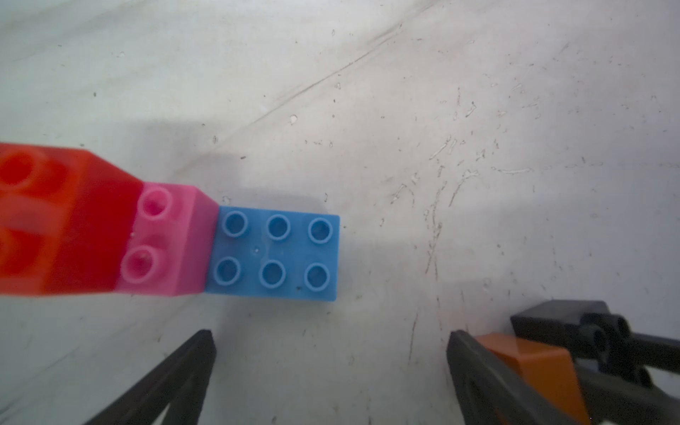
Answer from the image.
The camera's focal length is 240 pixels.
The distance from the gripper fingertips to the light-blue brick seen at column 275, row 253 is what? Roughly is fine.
4 centimetres
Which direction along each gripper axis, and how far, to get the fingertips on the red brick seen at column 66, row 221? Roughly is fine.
Left by 6 centimetres; up by 6 centimetres; back by 2 centimetres
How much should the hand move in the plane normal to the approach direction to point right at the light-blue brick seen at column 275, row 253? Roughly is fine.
Left by 2 centimetres; up by 3 centimetres
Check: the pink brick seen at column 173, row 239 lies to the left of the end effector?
Yes
